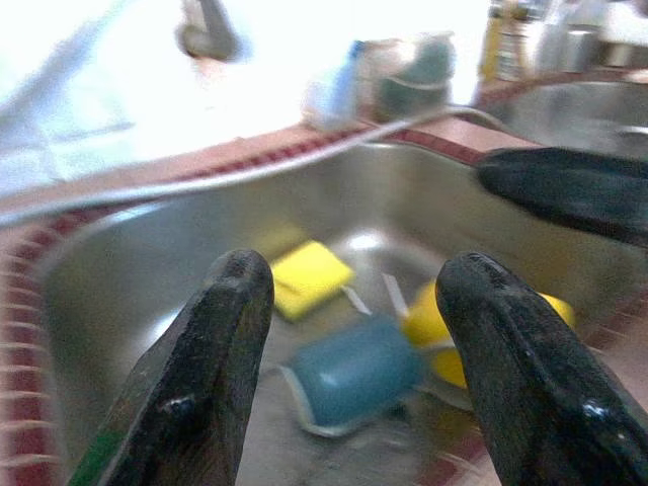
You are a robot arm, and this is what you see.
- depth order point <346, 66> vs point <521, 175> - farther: point <346, 66>
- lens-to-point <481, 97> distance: 58cm
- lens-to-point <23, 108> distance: 35cm
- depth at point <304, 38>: 47cm
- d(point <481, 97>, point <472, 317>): 58cm
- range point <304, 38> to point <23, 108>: 29cm
